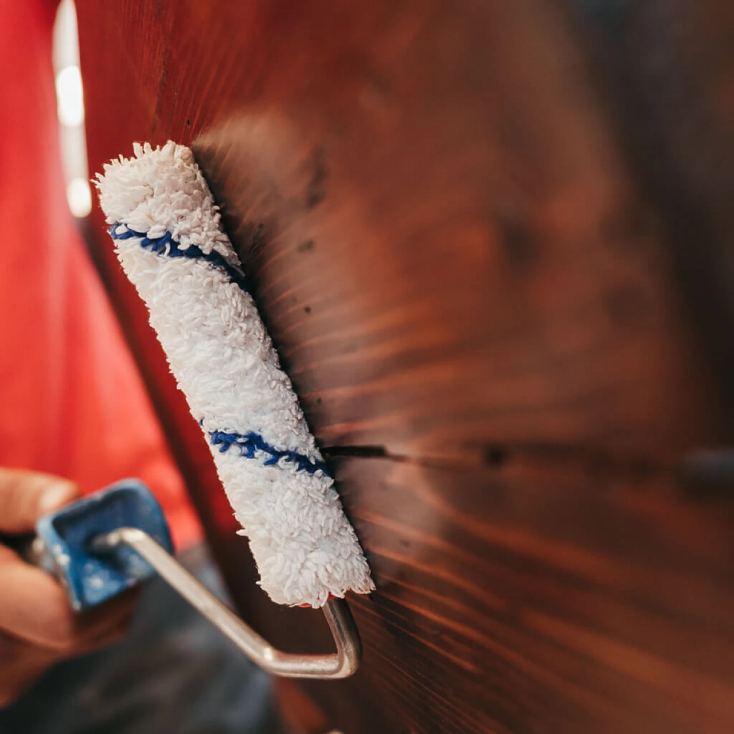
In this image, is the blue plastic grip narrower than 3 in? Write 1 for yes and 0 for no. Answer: 1
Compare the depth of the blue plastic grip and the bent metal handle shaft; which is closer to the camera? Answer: The bent metal handle shaft is nearer the lens.
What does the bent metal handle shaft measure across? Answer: My estimate is 0.2 in.
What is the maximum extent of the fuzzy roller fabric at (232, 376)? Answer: I'd say 4.1 in.
